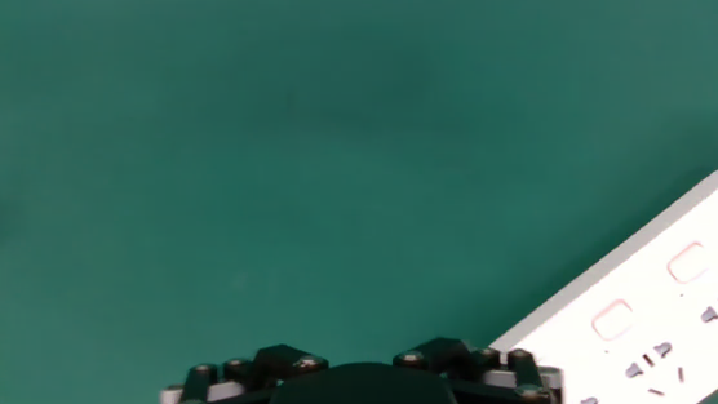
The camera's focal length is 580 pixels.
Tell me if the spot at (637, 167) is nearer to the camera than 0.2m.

Nope.

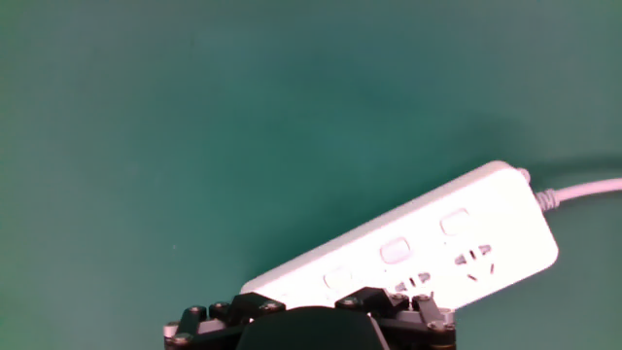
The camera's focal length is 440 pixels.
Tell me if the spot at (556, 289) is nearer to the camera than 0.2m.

Nope.

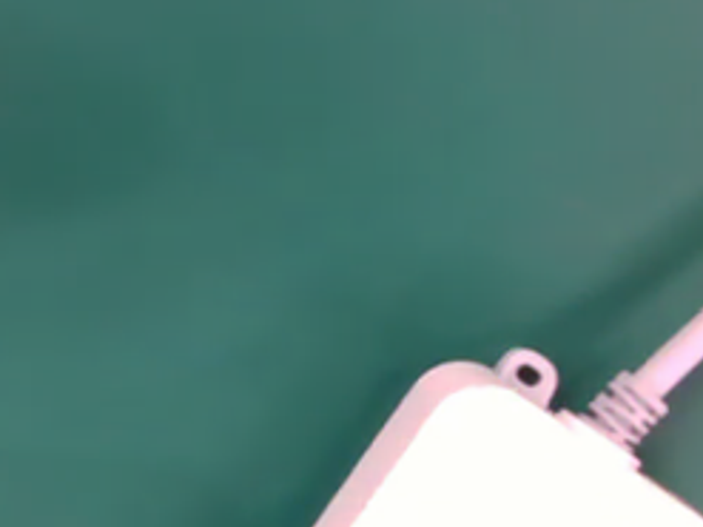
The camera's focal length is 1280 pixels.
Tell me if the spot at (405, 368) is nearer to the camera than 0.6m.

Yep.

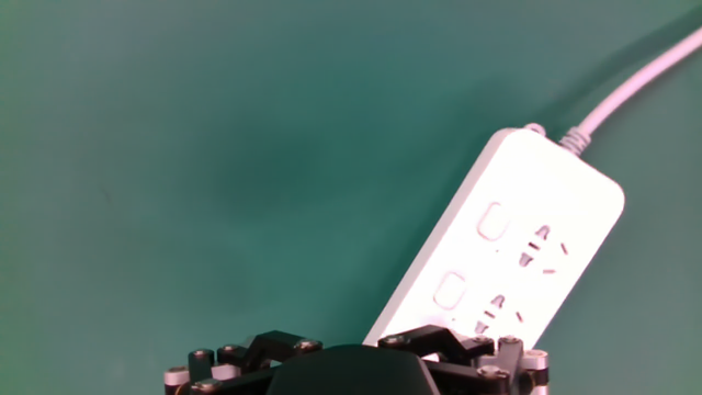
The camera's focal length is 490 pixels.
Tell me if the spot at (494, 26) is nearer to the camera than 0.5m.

Yep.

